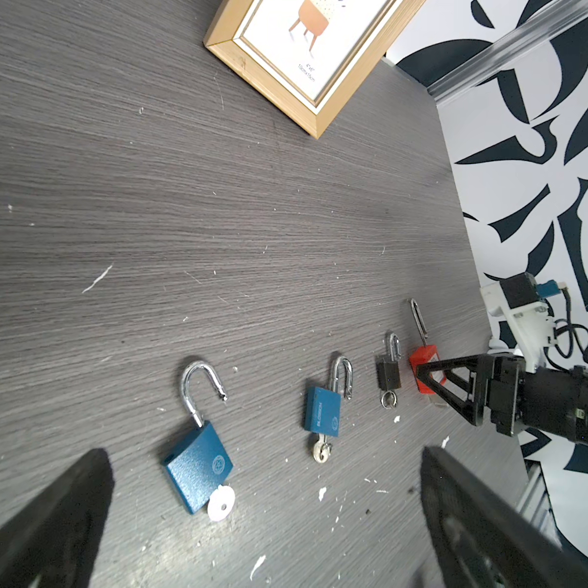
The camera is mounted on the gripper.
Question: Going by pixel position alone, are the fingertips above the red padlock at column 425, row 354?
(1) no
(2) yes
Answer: 1

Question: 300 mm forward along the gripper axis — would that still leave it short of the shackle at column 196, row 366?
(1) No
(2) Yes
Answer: 1

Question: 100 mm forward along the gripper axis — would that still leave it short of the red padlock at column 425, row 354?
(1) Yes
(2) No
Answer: 1

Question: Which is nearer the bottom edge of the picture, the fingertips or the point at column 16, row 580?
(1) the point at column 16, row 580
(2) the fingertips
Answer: 1

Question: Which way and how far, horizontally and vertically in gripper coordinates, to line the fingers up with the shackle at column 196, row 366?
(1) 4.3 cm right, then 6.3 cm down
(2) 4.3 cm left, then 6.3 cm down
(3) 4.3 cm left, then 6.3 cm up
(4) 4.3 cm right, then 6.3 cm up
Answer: 2

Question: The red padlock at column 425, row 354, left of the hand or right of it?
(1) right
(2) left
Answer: 1

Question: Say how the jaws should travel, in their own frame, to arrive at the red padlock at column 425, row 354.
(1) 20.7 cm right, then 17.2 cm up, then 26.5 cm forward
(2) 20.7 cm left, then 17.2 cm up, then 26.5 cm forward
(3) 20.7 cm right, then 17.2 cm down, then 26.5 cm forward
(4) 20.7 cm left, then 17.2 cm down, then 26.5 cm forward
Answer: 3

